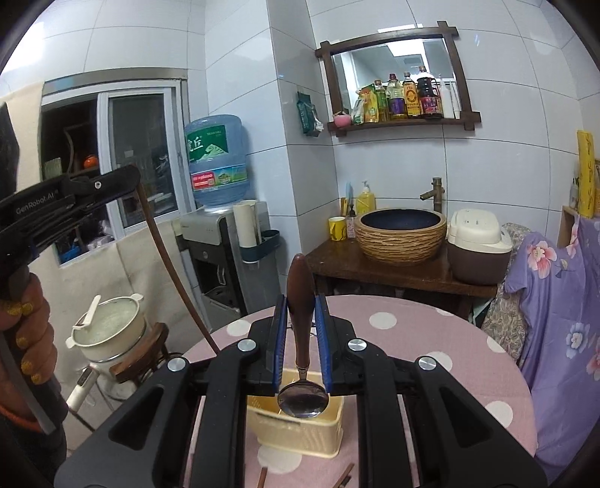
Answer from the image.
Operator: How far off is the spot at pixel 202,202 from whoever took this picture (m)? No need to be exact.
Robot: Approximately 0.94 m.
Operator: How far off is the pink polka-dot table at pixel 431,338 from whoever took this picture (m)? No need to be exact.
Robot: Approximately 0.44 m.
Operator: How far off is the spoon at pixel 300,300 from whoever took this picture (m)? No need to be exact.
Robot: Approximately 0.12 m.
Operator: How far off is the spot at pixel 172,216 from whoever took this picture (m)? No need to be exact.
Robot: Approximately 1.01 m.
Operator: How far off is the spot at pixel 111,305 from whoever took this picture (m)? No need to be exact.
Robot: Approximately 0.61 m.
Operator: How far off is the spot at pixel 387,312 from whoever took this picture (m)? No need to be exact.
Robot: Approximately 0.56 m.
